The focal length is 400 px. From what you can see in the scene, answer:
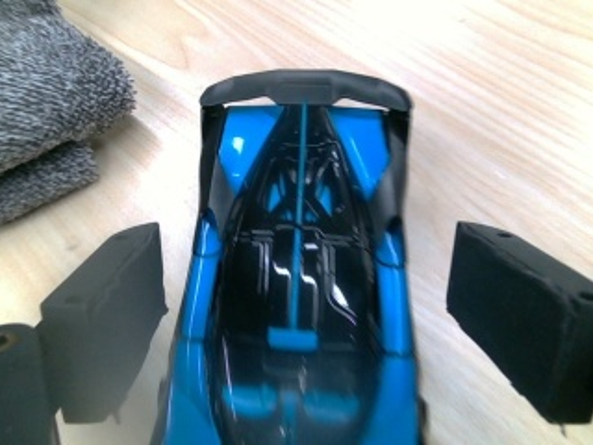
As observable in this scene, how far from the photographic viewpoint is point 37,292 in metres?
0.135

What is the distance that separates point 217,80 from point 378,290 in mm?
122

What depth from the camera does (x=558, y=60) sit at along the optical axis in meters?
0.184

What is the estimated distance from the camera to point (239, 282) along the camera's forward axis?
108 millimetres

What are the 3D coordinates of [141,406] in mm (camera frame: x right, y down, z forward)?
(-47, 56, 119)

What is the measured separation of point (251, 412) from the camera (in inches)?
3.16

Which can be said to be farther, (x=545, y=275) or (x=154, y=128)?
(x=154, y=128)

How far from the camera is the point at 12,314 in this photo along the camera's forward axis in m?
0.131

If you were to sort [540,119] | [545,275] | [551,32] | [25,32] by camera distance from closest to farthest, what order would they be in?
[545,275] < [25,32] < [540,119] < [551,32]

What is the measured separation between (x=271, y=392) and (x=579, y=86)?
0.598 feet

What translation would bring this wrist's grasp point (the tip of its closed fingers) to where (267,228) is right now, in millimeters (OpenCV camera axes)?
(-10, -5, 1)

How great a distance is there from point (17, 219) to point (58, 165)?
28 mm

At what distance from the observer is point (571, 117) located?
0.170 meters

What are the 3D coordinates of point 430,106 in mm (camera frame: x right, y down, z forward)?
(56, -49, 172)

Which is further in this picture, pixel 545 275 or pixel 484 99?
pixel 484 99

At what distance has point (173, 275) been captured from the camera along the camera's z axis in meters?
0.138

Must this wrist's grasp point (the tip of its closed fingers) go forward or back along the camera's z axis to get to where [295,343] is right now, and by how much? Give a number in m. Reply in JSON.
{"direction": "back", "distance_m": 0.020}

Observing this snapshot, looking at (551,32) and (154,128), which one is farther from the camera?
(551,32)

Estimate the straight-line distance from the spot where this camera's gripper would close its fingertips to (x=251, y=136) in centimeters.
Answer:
3.9

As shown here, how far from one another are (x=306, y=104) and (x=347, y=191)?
0.107 feet

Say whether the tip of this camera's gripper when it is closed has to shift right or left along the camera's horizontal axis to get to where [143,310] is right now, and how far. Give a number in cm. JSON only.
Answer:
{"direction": "left", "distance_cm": 3.3}

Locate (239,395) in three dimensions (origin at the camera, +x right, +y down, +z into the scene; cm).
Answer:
(-1.2, 3.5, 8.2)

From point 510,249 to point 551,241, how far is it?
0.078m

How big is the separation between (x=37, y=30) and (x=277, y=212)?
12.1 cm

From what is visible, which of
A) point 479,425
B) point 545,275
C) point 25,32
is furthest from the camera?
point 25,32

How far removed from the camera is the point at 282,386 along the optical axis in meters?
0.082

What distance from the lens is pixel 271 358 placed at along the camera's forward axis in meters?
0.085
